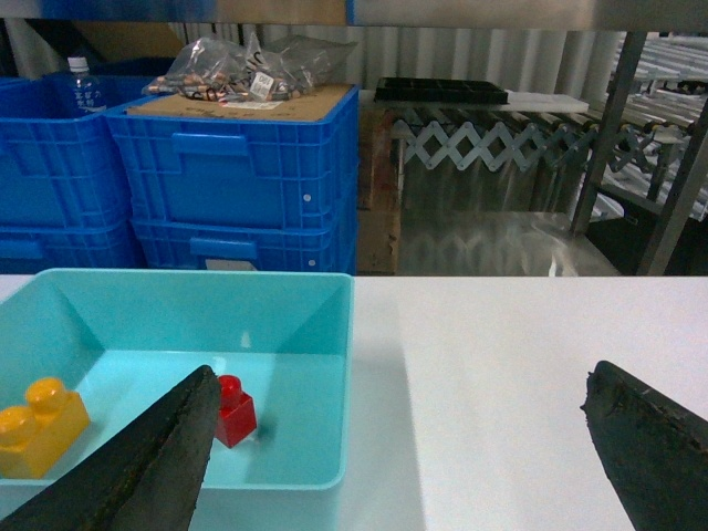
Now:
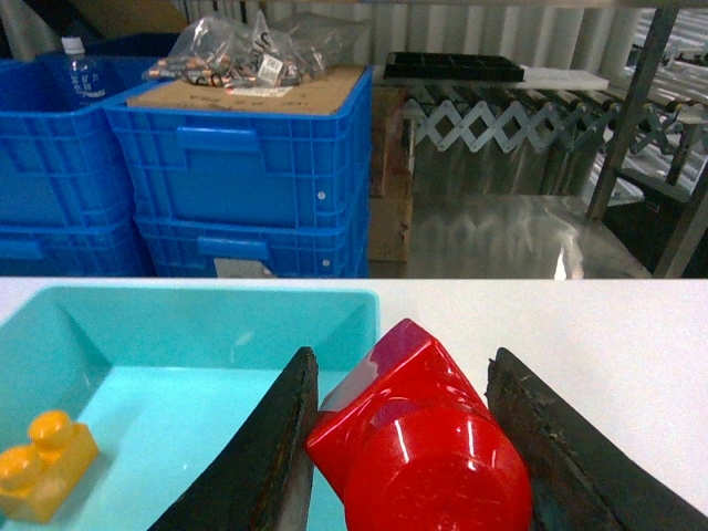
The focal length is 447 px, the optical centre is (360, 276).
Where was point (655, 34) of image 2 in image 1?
[626, 59]
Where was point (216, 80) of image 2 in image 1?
[211, 94]
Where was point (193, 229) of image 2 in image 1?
[185, 230]
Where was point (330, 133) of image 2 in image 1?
[314, 138]
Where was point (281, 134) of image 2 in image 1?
[269, 139]
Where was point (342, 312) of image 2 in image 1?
[320, 296]
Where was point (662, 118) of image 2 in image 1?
[639, 139]
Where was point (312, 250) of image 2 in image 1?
[298, 250]
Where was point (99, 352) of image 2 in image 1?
[93, 335]
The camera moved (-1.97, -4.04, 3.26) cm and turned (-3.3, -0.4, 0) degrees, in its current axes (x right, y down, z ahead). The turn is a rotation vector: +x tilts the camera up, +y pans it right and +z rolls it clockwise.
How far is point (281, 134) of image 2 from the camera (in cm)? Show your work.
Same point in image 1: (269, 139)
Lens distortion: small
Without the rotation = (269, 139) rotated by (3.3, 0.4, 0) degrees = (270, 111)
Parallax in y = 111 − 134 = -23 px
Pixels from centre = 111 − 276 = -165 px
Depth = (focal length × move down − pixels from centre × move ahead) / parallax = (447 × (-4.04) − (-165) × 3.26) / (-23) = (-1805.88 − (-537.9)) / (-23) = -1267.98 / (-23) = 55.1 cm
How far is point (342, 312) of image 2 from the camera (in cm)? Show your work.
Same point in image 1: (320, 296)
Lens distortion: small
Without the rotation = (320, 296) rotated by (3.3, 0.4, 0) degrees = (323, 270)
Parallax in y = 270 − 312 = -42 px
Pixels from centre = 270 − 276 = -6 px
Depth = (focal length × move down − pixels from centre × move ahead) / parallax = (447 × (-4.04) − (-6) × 3.26) / (-42) = (-1805.88 − (-19.56)) / (-42) = -1786.32 / (-42) = 42.5 cm
